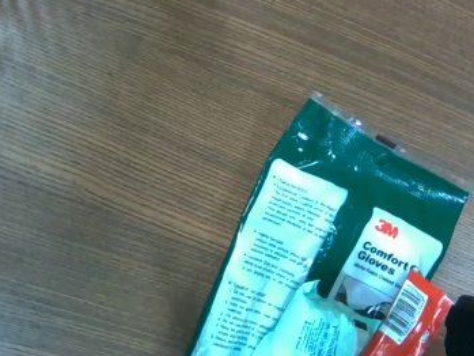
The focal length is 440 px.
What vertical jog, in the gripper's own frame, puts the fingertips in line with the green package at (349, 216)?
down: 7.4 cm

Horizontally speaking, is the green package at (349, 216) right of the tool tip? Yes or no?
yes

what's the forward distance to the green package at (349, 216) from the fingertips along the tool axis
16.0 cm

